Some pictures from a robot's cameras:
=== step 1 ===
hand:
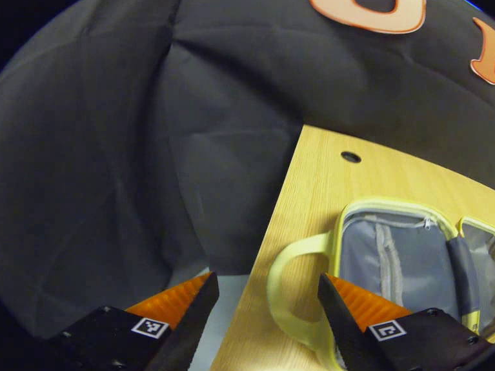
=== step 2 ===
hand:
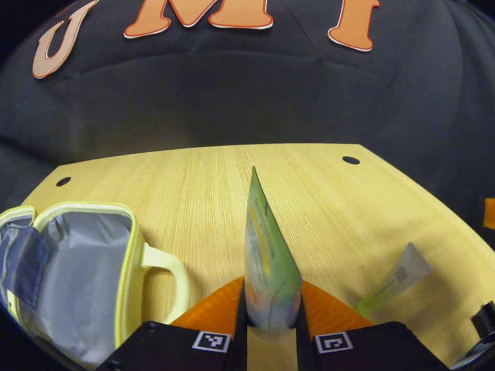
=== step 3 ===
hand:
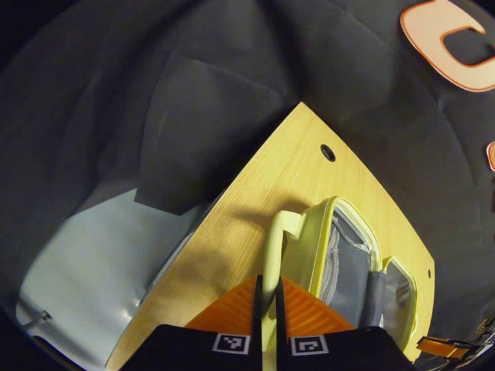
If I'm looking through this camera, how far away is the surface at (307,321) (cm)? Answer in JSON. {"estimate_cm": 8.2}
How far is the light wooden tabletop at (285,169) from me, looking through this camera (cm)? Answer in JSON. {"estimate_cm": 36.5}
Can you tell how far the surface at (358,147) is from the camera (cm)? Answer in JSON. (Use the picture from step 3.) {"estimate_cm": 56.5}
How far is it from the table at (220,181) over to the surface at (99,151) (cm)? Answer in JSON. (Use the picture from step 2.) {"estimate_cm": 45.4}
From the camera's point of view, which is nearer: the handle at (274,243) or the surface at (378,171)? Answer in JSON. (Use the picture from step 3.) {"estimate": "handle at (274,243)"}
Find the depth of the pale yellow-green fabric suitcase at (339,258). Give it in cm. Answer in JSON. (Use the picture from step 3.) {"estimate_cm": 27.2}
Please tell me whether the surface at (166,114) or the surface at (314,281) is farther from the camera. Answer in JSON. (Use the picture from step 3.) {"estimate": "surface at (166,114)"}
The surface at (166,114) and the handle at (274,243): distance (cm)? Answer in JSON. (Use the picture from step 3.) {"estimate_cm": 58.8}
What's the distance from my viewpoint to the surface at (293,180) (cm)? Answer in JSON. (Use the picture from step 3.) {"estimate_cm": 36.3}
